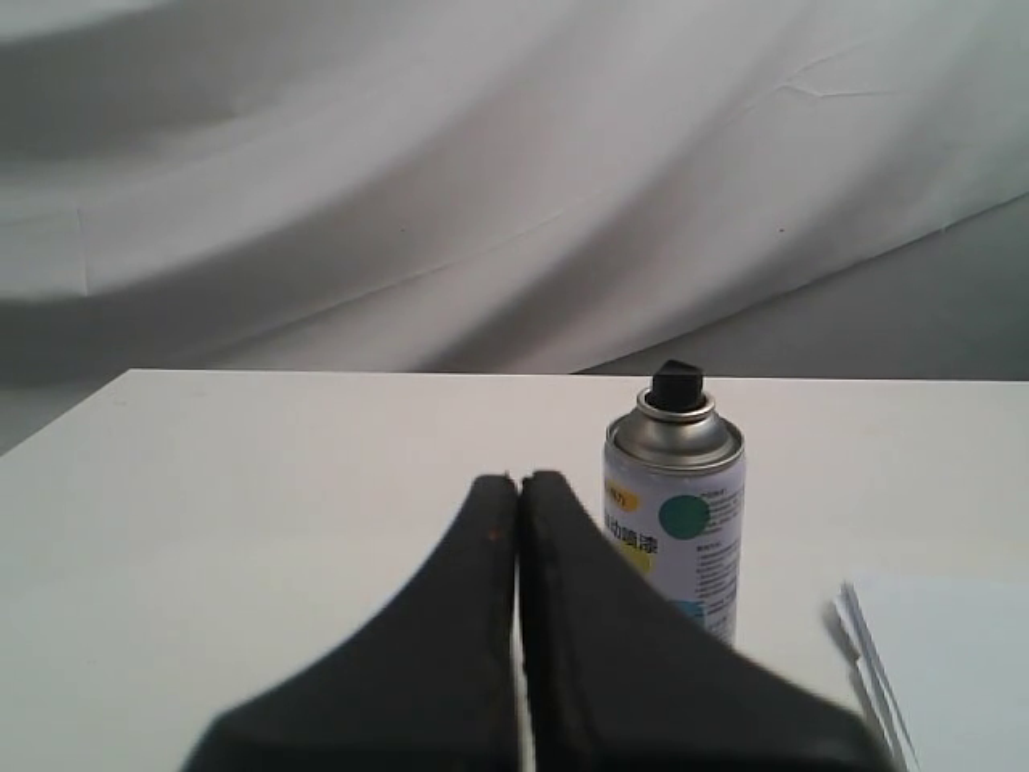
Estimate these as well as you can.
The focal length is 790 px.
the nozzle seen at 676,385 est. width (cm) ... 2.0
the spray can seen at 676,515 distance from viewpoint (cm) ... 29.3
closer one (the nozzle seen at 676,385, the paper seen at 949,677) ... nozzle
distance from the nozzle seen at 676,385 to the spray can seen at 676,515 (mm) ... 50
